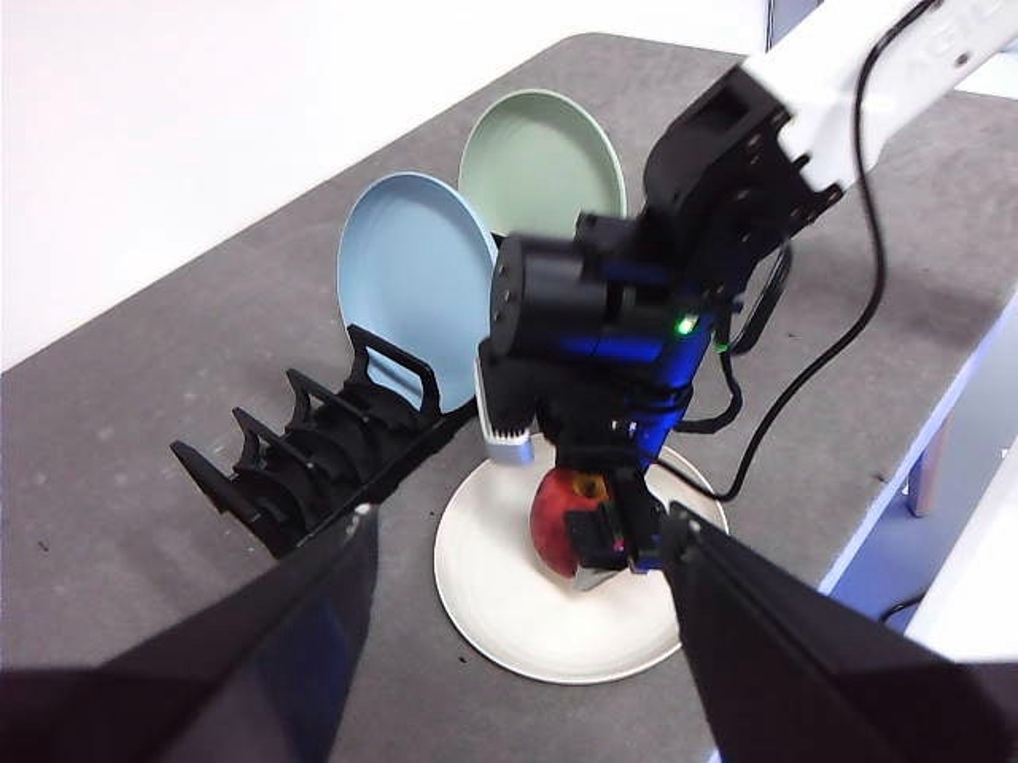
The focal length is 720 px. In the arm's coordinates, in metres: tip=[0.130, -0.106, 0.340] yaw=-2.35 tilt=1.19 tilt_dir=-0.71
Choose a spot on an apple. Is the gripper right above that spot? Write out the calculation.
Apple: pixel (555, 517)
Spot straight below the gripper: below the picture
Error right in the picture ≈ -0.021 m
Error up in the picture ≈ 0.201 m
Picture right, in the arm's axes = (cos(yaw), sin(yaw)) = (cos(-2.35), sin(-2.35)) = (-0.703, -0.711)
Picture up, in the arm's axes = (-sin(yaw), cos(yaw)) = (0.711, -0.703)
Move = error right × picture right + error up × picture up = -0.021 × (-0.703, -0.711) + 0.201 × (0.711, -0.703) = (0.158, -0.126) m
Target = tip + move = (0.130, -0.106) + (0.158, -0.126) = (0.288, -0.232) m
Distance to move = √(0.158² + (-0.126)²) = 0.202 m
Lined up (within 0.02 m)? 0.202 ≥ 0.02, so no
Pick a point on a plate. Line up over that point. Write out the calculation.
Plate: pixel (493, 587)
Spot straight below the gripper: below the picture
Error right in the picture ≈ -0.074 m
Error up in the picture ≈ 0.194 m
Picture right, in the arm's axes = (cos(yaw), sin(yaw)) = (cos(-2.35), sin(-2.35)) = (-0.703, -0.711)
Picture up, in the arm's axes = (-sin(yaw), cos(yaw)) = (0.711, -0.703)
Move = error right × picture right + error up × picture up = -0.074 × (-0.703, -0.711) + 0.194 × (0.711, -0.703) = (0.190, -0.084) m
Target = tip + move = (0.130, -0.106) + (0.190, -0.084) = (0.320, -0.190) m
Distance to move = √(0.190² + (-0.084)²) = 0.208 m
Lined up before the move (within 0.02 m)? 0.208 ≥ 0.02, so no
